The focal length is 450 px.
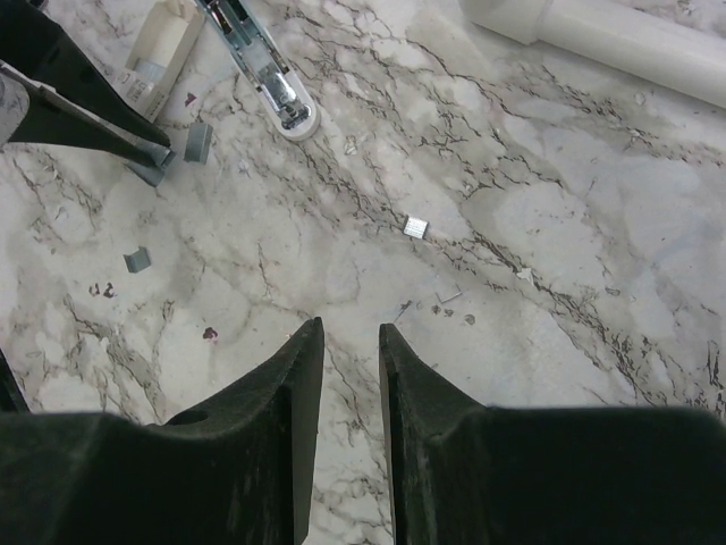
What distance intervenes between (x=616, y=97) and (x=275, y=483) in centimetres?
25.1

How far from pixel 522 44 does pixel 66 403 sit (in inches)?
14.12

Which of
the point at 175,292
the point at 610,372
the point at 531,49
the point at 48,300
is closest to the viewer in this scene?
the point at 610,372

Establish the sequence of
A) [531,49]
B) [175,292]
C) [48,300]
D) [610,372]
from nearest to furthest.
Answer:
[610,372] → [531,49] → [175,292] → [48,300]

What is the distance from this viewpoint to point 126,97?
27.6 centimetres

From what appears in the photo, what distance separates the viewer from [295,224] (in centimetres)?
26.6

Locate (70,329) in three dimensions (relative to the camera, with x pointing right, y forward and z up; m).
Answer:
(-0.197, 0.294, -0.036)

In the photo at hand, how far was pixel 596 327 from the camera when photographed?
0.227 meters

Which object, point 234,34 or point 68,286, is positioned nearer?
point 234,34

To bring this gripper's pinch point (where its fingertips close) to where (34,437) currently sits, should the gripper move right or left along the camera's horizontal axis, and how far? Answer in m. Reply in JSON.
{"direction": "left", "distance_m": 0.019}

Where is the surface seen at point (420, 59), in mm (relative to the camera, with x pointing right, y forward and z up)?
(31, 258, 126)

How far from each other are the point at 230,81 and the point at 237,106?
0.71 inches

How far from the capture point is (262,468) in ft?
0.235

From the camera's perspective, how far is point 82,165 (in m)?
0.302

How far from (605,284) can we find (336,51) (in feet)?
0.668

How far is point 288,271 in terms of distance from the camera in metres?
0.264

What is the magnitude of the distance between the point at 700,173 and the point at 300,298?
0.221 m

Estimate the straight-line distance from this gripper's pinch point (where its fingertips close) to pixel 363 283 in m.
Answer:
0.106

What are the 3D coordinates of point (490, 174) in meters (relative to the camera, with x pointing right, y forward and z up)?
(0.068, 0.244, 0.056)

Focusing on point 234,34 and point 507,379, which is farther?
point 234,34

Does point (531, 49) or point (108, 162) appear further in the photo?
point (108, 162)

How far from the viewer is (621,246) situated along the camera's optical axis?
227 millimetres

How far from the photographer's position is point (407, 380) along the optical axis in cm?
9.3

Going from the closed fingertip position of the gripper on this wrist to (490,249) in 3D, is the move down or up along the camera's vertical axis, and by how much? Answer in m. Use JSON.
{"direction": "up", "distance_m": 0.034}

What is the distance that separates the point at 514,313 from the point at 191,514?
20.9 centimetres

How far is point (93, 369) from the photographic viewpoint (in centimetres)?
28.8

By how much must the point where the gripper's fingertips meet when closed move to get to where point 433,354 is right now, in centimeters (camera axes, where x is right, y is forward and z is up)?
(4.3, 9.4, -2.4)
